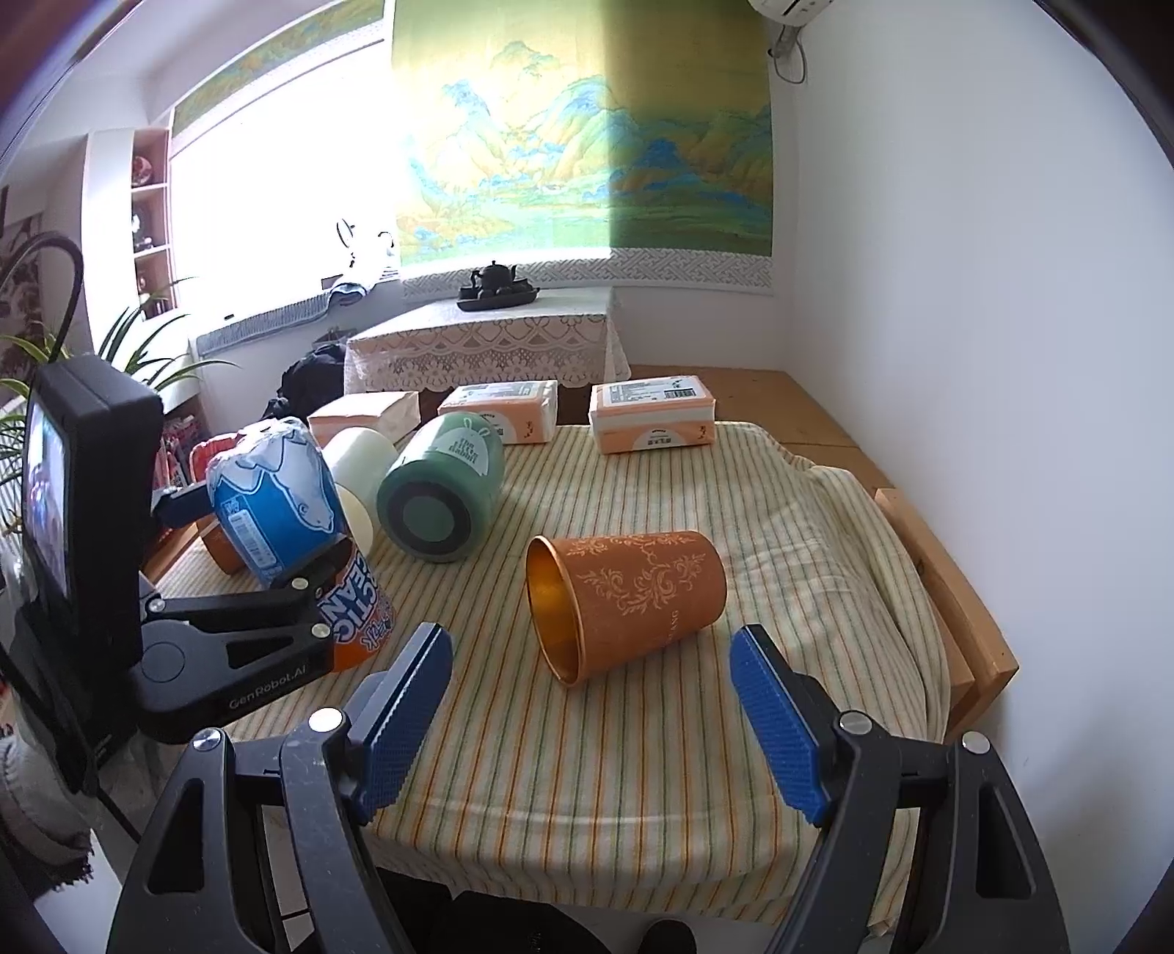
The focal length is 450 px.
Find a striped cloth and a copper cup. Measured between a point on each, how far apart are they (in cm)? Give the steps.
Striped cloth: pixel (625, 789), depth ≈ 17.1 cm
Copper cup: pixel (609, 601), depth ≈ 19.1 cm
Difference in the image plane ≈ 8.4 cm
Depth difference = 19.1 - 17.1 = 2.0 cm
Total distance = √(difference in the image plane² + depth difference²) = √(8.4² + 2.0²) = 8.6 cm
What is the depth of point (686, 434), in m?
0.418
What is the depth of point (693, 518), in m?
0.335
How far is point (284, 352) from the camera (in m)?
1.746
